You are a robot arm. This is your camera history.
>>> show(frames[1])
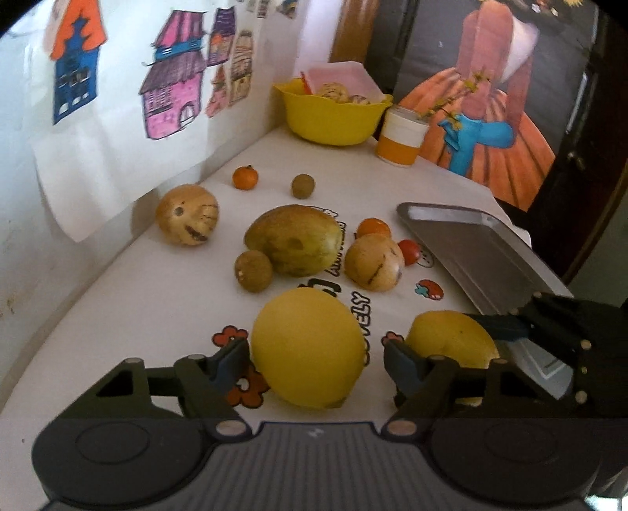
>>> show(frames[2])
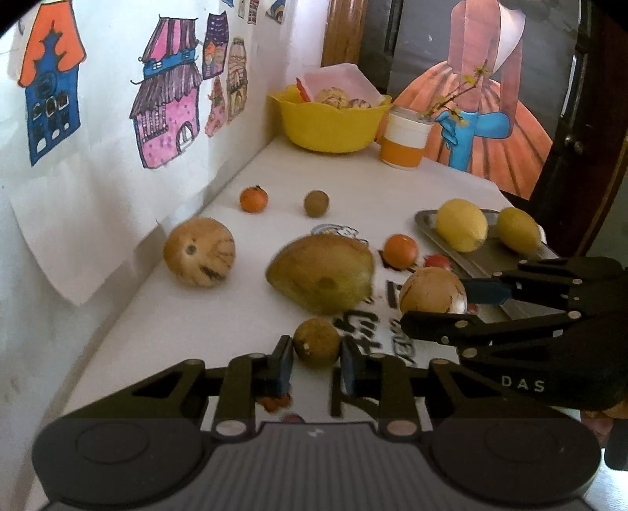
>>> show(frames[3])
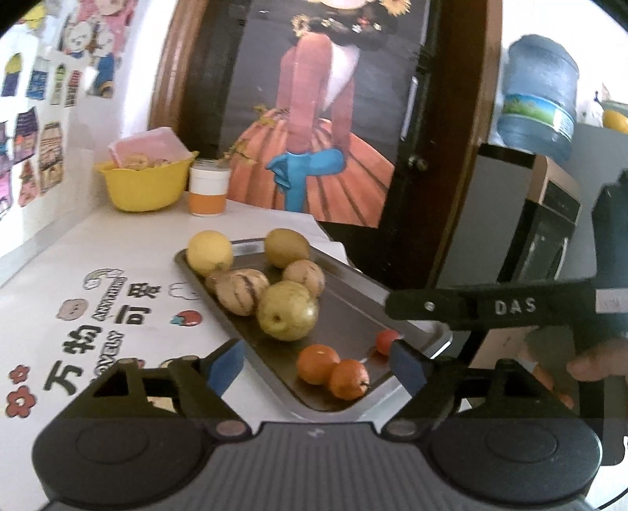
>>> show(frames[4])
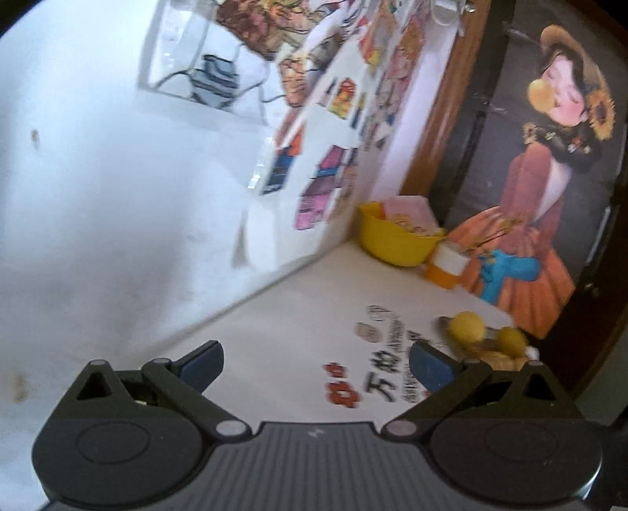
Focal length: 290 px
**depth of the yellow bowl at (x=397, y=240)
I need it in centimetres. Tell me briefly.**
Around 58.4 cm.

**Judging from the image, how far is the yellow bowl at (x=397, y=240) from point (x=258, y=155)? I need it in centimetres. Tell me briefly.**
About 42.9 cm apart.

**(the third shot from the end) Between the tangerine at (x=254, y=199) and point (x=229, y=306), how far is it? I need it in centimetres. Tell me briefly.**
Straight line: 13.2 cm.

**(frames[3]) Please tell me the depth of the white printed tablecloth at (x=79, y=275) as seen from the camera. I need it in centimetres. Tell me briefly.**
26.1 cm, roughly.

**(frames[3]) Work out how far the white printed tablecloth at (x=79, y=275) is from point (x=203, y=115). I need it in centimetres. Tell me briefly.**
Around 66.8 cm, point to point.

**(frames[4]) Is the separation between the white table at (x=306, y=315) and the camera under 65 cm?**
Yes

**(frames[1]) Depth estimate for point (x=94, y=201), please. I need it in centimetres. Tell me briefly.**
About 13.9 cm from the camera.

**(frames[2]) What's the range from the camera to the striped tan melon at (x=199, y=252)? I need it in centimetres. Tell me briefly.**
Estimated at 17.9 cm.

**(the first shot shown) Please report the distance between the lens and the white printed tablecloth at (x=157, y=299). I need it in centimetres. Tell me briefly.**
17.5 cm from the camera.

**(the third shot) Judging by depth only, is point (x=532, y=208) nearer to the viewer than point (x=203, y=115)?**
Yes

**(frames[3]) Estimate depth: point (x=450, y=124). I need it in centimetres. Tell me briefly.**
About 82.3 cm from the camera.

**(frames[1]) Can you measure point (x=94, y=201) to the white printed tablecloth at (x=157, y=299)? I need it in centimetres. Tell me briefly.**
roughly 7.9 cm

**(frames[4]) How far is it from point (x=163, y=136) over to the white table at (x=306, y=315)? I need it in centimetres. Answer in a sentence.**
It comes to 25.0 cm.

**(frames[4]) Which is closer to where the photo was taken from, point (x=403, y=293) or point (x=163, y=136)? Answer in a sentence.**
Point (x=163, y=136) is nearer.

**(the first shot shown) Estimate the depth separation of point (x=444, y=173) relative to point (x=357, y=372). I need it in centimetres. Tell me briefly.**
Around 41.6 cm, I think.

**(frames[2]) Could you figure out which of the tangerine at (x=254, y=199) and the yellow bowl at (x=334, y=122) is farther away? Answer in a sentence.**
The yellow bowl is further.

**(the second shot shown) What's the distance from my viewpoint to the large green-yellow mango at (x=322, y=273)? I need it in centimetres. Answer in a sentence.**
Its depth is about 17.0 cm.

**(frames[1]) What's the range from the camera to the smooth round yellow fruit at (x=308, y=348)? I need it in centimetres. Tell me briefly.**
Close to 12.2 cm.

